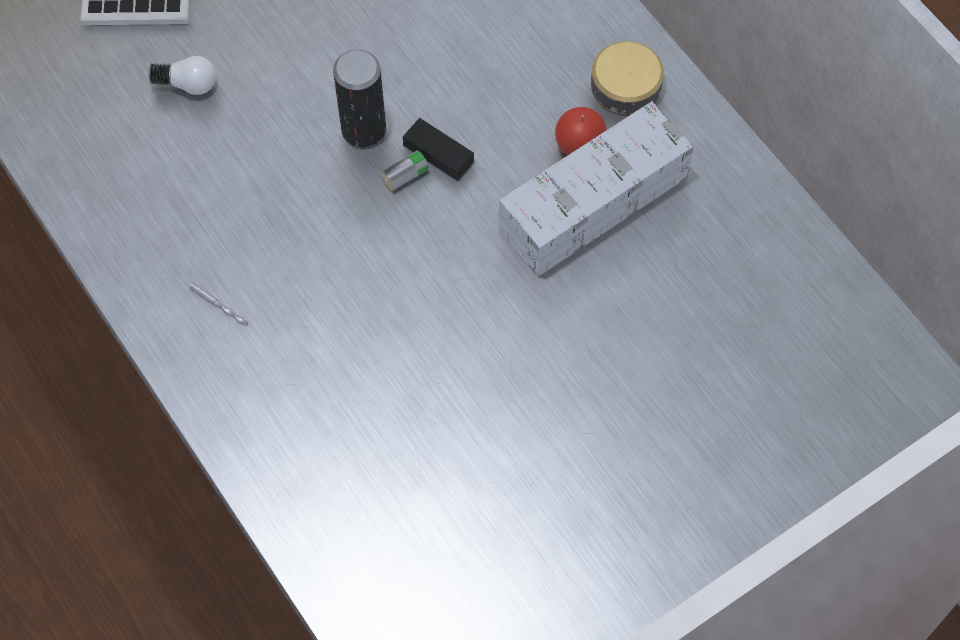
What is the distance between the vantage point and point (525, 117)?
2.119 meters

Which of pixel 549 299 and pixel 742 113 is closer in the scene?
pixel 549 299

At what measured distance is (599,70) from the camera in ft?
6.907

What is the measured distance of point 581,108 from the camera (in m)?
2.065

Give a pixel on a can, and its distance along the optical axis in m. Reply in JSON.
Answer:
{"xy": [626, 77], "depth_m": 2.101}

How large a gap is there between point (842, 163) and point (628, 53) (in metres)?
0.389

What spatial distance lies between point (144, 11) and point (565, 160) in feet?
1.842

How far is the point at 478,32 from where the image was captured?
2170 mm

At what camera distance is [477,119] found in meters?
2.118

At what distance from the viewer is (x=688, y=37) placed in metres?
2.534

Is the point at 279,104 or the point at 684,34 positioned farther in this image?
the point at 684,34

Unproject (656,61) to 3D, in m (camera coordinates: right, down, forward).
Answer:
(0.209, -0.306, 2.110)

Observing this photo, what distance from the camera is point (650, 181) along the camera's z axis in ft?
6.620

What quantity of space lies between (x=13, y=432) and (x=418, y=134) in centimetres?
115.4

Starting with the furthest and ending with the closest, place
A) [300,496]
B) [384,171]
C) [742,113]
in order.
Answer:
[742,113] > [384,171] > [300,496]

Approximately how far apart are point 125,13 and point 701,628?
3.998 feet

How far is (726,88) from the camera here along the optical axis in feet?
8.257

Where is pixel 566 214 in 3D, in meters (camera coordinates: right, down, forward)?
(0.096, -0.117, 1.981)
